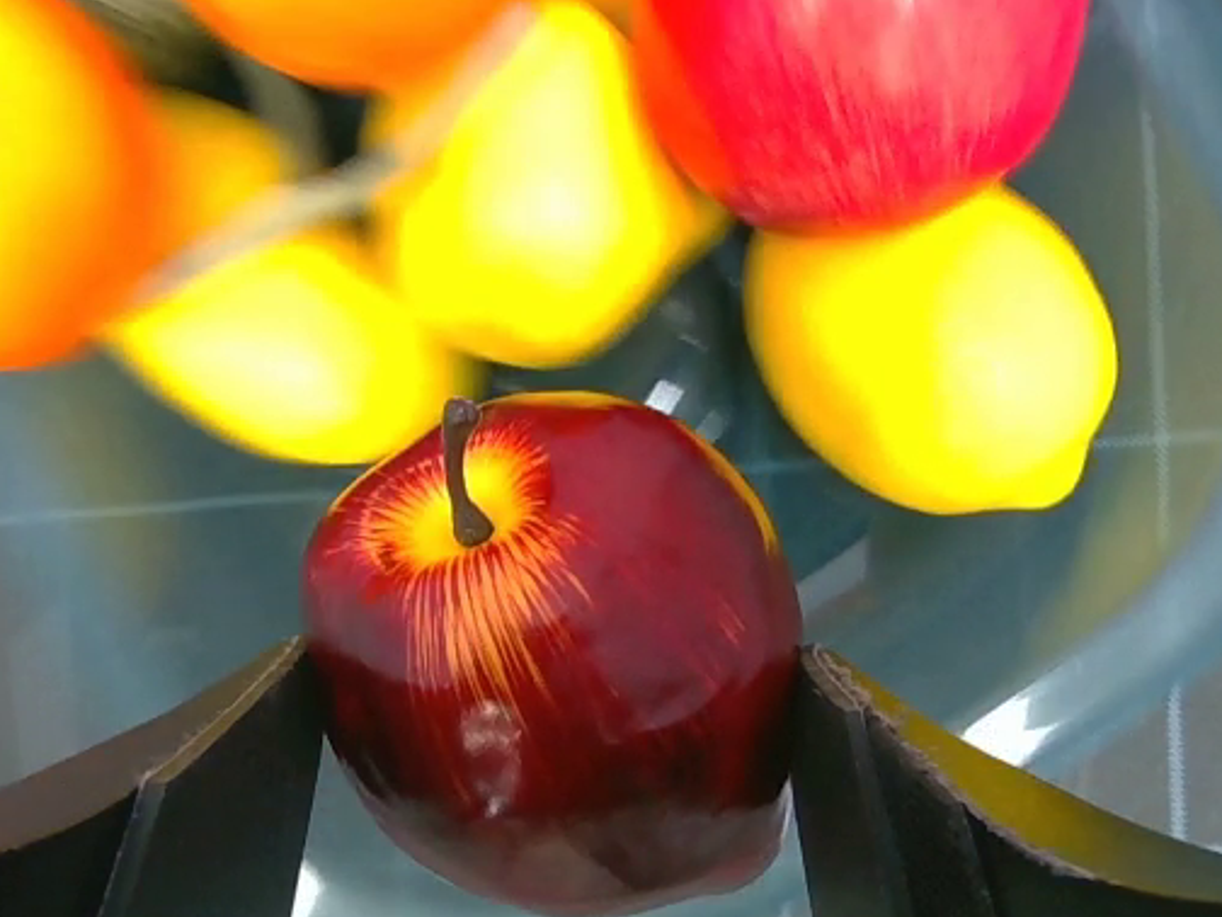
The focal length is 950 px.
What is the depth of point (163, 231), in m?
0.194
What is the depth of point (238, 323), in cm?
21.7
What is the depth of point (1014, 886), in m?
0.072
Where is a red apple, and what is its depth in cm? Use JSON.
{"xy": [556, 617], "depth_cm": 11.7}
